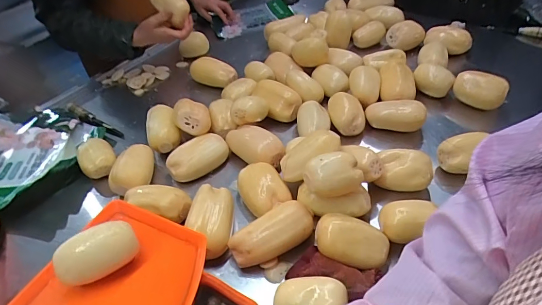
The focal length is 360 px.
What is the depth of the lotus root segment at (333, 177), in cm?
64.0
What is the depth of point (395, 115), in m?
0.796
